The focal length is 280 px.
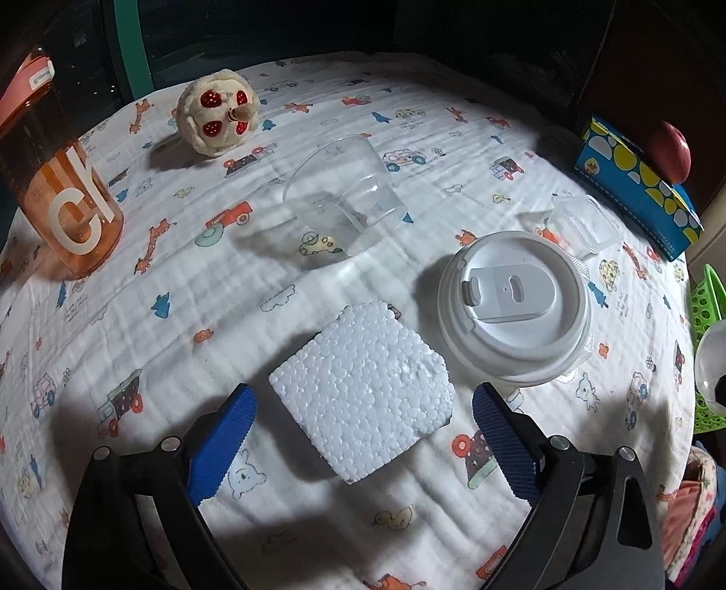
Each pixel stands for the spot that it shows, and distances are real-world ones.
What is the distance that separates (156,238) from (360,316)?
6.92 inches

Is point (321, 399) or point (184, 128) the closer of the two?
point (321, 399)

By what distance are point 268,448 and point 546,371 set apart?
13.9 cm

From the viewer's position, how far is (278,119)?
0.839 ft

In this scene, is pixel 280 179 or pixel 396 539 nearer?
pixel 396 539

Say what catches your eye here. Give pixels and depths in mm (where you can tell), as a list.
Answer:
- plush toy (218, 113): 173 mm
- white-lidded cup (512, 304): 126 mm
- orange bottle (59, 195)
- clear cup (345, 190)
- white foam block (363, 399): 105 mm

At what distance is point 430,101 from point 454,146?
14.1cm

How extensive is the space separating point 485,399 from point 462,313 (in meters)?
0.05

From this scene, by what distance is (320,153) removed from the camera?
12.7 centimetres

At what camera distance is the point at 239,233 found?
0.564ft

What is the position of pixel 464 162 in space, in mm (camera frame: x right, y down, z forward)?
(99, -141, 231)

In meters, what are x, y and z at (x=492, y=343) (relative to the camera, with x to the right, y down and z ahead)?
(0.062, 0.016, 0.121)

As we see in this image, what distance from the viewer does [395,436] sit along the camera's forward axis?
0.330ft

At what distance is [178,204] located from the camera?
0.610ft

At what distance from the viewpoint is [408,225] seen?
0.18 metres

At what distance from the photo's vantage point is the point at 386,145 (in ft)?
0.77

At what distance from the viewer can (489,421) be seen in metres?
0.09

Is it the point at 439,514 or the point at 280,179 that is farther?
the point at 280,179
